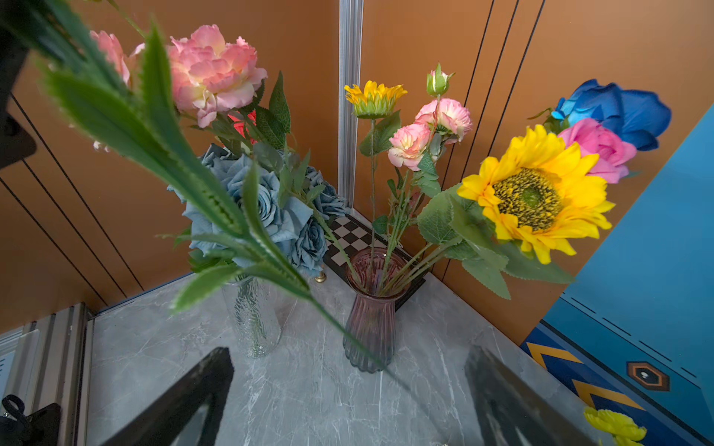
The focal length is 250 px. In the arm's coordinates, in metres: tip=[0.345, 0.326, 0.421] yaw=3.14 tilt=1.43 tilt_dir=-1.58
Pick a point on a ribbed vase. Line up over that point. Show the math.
Ribbed vase: at (371, 325)
Where the gripper would land: below the picture
Error right in the picture ≈ 0.044 m
Error up in the picture ≈ 0.189 m
Picture right, in the arm's axes = (cos(yaw), sin(yaw)) = (cos(3.14), sin(3.14)) = (-1.000, 0.002)
Picture up, in the arm's axes = (-sin(yaw), cos(yaw)) = (-0.002, -1.000)
Move = error right × picture right + error up × picture up = 0.044 × (-1.000, 0.002) + 0.189 × (-0.002, -1.000) = (-0.044, -0.189) m
Target = tip + move = (0.345, 0.326) + (-0.044, -0.189) = (0.301, 0.137) m
Distance to move = √((-0.044)² + (-0.189)²) = 0.194 m
Lined up before the move (within 0.02 m)? 0.194 ≥ 0.02, so no
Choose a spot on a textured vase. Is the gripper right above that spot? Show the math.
Textured vase: at (255, 320)
Where the gripper would land: below the picture
Error right in the picture ≈ -0.155 m
Error up in the picture ≈ 0.214 m
Picture right, in the arm's axes = (cos(yaw), sin(yaw)) = (cos(3.14), sin(3.14)) = (-1.000, 0.002)
Picture up, in the arm's axes = (-sin(yaw), cos(yaw)) = (-0.002, -1.000)
Move = error right × picture right + error up × picture up = -0.155 × (-1.000, 0.002) + 0.214 × (-0.002, -1.000) = (0.155, -0.214) m
Target = tip + move = (0.345, 0.326) + (0.155, -0.214) = (0.500, 0.112) m
Distance to move = √(0.155² + (-0.214)²) = 0.264 m
Lined up (within 0.02 m)? 0.264 ≥ 0.02, so no
